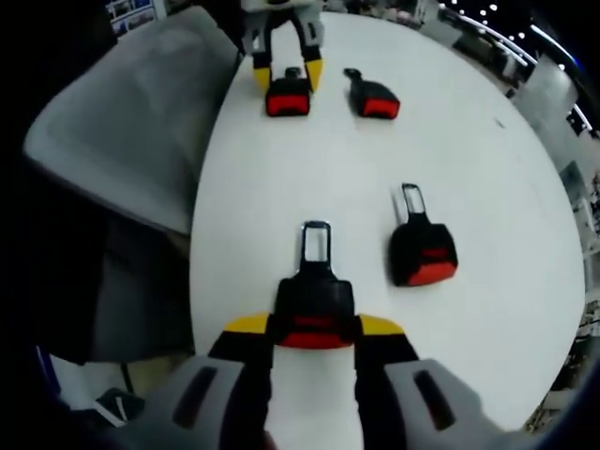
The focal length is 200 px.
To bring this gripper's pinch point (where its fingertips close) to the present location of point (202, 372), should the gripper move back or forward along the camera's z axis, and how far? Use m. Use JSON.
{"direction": "back", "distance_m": 0.076}

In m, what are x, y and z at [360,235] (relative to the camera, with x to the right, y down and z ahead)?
(0.043, 0.004, 0.154)

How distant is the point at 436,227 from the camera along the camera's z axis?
131 mm

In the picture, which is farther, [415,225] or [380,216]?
[380,216]

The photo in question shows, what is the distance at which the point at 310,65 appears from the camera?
0.180 m

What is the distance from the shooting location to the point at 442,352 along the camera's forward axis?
0.116m

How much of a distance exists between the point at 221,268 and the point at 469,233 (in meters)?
0.236

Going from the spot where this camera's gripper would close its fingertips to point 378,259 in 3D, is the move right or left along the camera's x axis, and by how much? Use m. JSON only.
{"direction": "right", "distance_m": 0.052}

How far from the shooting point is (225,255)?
0.148 metres

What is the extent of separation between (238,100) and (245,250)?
0.215 meters

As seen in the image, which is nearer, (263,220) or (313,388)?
(313,388)

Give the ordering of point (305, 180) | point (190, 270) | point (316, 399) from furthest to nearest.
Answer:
1. point (305, 180)
2. point (190, 270)
3. point (316, 399)

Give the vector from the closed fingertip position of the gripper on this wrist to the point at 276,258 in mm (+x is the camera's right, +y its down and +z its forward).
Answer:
(-26, -41, 22)

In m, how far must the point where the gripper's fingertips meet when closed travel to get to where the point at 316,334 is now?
0.021

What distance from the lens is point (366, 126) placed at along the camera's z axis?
0.657 feet

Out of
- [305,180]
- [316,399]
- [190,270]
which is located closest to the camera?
[316,399]

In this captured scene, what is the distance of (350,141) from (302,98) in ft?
0.232

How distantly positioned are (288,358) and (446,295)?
14.0 centimetres

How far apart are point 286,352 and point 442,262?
12.9 centimetres

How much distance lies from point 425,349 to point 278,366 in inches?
4.59

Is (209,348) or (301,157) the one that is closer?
(209,348)

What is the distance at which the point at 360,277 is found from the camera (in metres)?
0.142

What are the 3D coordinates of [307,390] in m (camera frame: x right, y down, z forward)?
(0.002, 0.117, 0.111)

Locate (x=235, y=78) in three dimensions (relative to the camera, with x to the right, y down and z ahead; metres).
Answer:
(-0.121, -0.264, 0.253)

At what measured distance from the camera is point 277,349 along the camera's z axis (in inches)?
4.86

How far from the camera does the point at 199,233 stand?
0.154 metres

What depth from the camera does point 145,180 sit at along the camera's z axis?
12.1 cm
